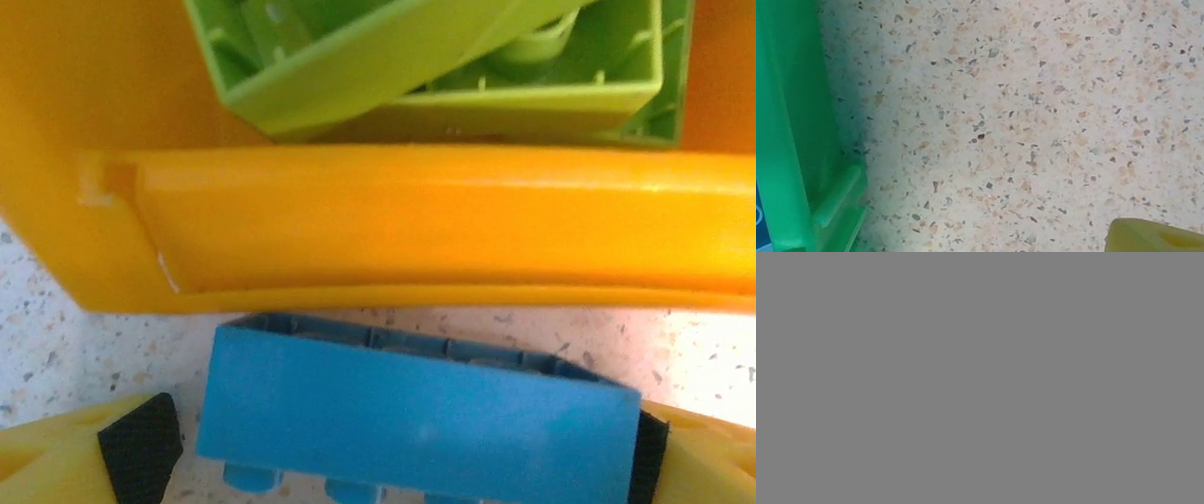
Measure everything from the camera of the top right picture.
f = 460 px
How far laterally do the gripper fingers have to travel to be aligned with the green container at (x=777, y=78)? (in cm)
3.6 cm to the left

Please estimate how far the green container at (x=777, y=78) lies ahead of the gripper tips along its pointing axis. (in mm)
32 mm

